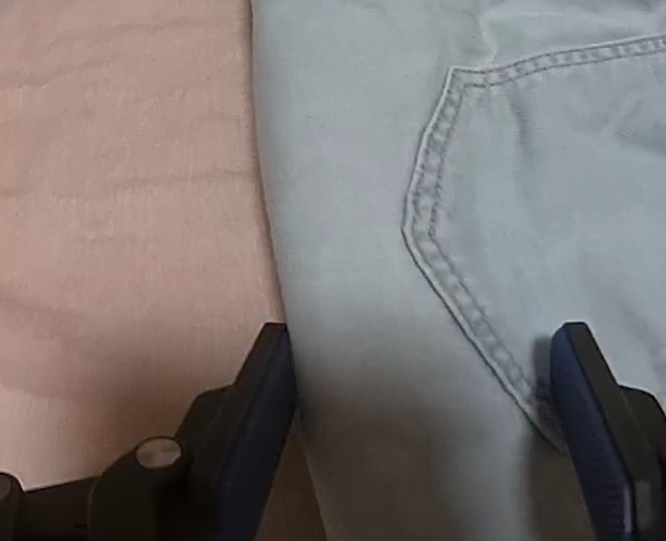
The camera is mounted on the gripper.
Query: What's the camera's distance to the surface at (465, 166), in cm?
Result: 12.8 centimeters.
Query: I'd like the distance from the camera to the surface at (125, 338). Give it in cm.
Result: 13.7 centimeters.
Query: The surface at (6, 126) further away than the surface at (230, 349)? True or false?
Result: True.
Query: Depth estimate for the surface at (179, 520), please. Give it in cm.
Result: 7.5 centimeters.
